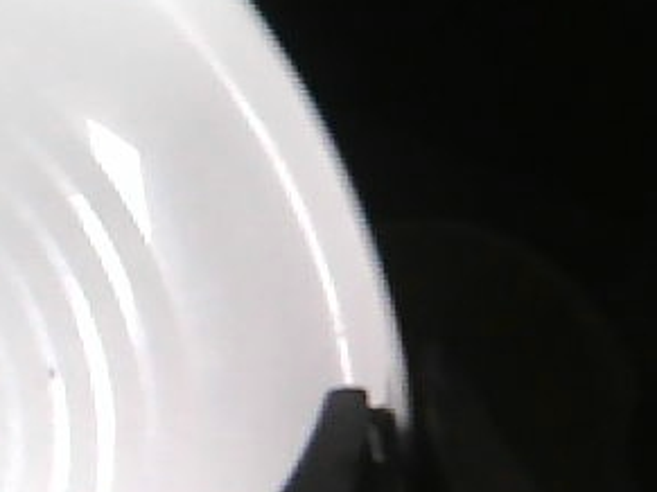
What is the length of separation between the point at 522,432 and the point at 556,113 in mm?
80

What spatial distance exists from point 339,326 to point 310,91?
0.180 meters

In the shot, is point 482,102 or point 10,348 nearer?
point 10,348

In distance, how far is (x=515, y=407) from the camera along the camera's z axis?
0.887ft

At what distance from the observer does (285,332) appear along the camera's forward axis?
0.132 m

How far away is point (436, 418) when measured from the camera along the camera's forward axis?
0.104 m

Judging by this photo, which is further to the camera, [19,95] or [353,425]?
[19,95]

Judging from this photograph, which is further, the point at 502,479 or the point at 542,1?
the point at 542,1

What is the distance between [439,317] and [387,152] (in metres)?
0.046

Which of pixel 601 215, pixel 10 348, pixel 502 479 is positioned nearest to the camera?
pixel 502 479

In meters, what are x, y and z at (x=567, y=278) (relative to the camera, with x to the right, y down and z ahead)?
(0.059, 0.008, 0.270)

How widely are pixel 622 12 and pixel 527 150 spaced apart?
0.043 metres

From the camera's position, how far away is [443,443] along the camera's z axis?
0.323 ft

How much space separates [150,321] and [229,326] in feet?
0.039

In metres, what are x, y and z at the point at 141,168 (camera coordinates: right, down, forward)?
(-0.023, -0.010, 0.138)

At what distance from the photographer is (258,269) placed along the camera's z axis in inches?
5.23

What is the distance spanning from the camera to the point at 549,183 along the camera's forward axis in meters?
0.275

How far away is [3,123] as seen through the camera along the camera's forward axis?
0.147m

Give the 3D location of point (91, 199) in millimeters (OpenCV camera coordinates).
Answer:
(-30, -6, 144)

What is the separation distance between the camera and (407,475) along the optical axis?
0.336 feet

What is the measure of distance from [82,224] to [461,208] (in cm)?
15.1

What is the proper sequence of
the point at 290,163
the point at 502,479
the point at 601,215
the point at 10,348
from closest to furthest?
the point at 502,479
the point at 290,163
the point at 10,348
the point at 601,215

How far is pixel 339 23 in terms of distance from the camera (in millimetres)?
301
